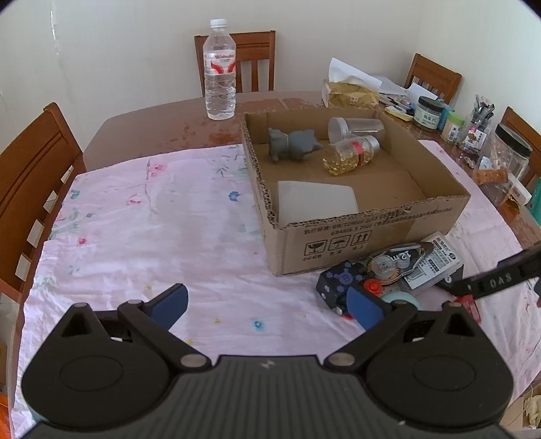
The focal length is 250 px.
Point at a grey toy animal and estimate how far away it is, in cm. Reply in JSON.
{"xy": [293, 145], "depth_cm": 34.0}
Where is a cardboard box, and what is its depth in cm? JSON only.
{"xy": [397, 197], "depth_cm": 31.4}
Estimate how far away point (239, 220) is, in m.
0.30
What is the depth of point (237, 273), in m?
0.25
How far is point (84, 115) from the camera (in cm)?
100.2
